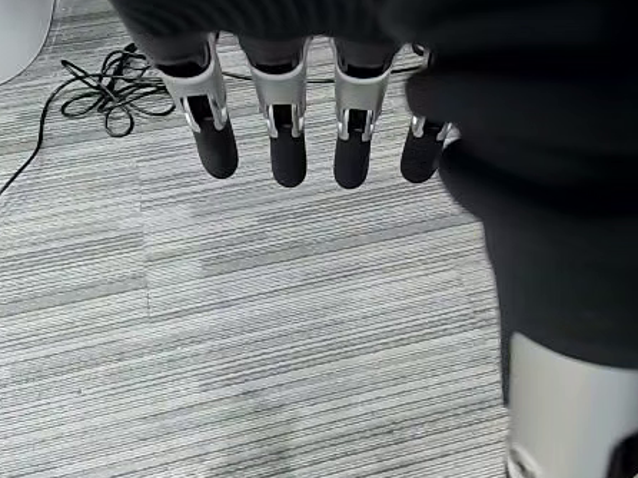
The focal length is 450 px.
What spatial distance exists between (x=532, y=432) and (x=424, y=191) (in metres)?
0.654

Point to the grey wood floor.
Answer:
(165, 367)

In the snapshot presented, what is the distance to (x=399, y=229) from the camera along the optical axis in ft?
2.251

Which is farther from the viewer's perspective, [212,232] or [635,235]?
[212,232]

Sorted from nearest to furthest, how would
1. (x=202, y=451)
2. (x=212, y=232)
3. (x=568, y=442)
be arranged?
(x=568, y=442) → (x=202, y=451) → (x=212, y=232)

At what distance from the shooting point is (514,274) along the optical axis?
0.074 meters

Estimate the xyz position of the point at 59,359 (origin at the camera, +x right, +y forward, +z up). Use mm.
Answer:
(-346, 614, -162)

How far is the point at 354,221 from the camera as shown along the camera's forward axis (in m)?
0.695

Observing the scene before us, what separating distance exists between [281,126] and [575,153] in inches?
4.77

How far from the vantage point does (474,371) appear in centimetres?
57.7

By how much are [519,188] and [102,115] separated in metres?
0.897

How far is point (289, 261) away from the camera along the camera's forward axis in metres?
0.663

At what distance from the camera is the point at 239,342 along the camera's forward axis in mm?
603

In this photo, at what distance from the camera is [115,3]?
0.240 feet

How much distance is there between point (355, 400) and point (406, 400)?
66mm

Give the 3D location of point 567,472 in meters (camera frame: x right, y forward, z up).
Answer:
(0.052, 0.089, -0.049)

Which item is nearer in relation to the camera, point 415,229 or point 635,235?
point 635,235

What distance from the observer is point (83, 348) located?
61.9 centimetres
